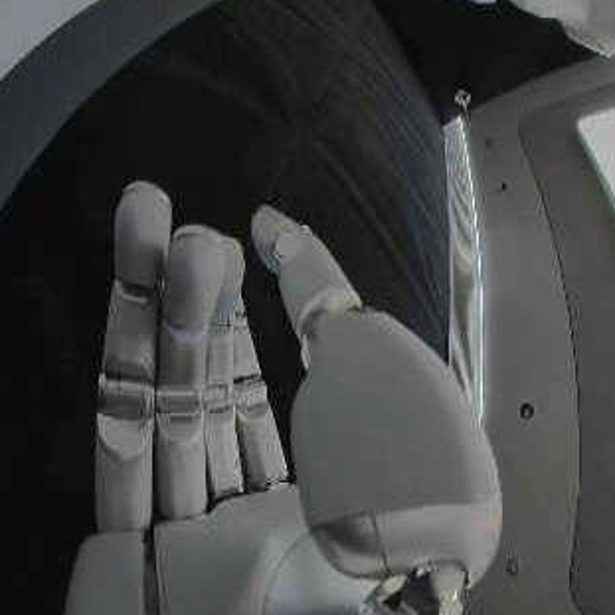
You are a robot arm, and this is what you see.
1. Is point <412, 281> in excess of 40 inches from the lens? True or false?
true
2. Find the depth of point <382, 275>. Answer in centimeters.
Close to 122.6 centimeters.
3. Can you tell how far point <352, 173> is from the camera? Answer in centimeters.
The depth is 114.8 centimeters.
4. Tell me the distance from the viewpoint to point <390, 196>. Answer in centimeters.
Point <390, 196> sits about 138.8 centimeters away.
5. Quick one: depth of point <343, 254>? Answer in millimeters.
About 1014 millimeters from the camera.
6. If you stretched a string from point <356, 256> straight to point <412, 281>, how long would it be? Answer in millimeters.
About 534 millimeters.
